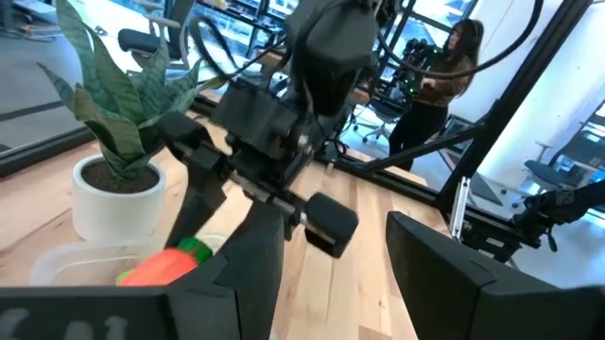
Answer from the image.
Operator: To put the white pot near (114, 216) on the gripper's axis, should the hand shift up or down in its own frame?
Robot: Down.
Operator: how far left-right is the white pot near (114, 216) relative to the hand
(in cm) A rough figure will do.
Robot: 22 cm left.
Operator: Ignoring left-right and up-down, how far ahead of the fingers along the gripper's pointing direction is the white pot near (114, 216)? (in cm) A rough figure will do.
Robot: 20 cm.
